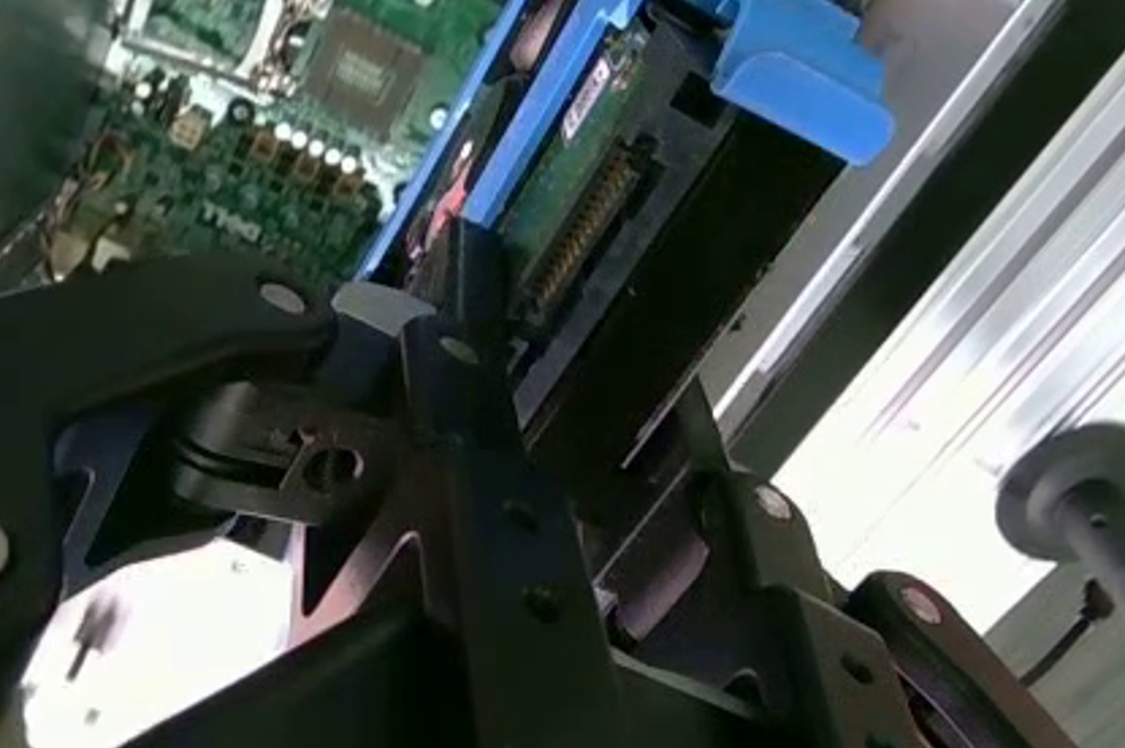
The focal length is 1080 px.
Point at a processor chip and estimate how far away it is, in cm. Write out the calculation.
Pixel: (361, 74)
Edges: (316, 52), (408, 98)
Apparent span = √((408 − 316)² + (98 − 52)²) = 103 px
Physical span ≈ 4.0 cm
Distance from the camera = focal length × physical span ÷ apparent span = 1080 × 4.0 ÷ 103 = 41.9 cm
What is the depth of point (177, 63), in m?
0.42
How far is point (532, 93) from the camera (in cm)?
15.4
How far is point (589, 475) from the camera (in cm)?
14.1
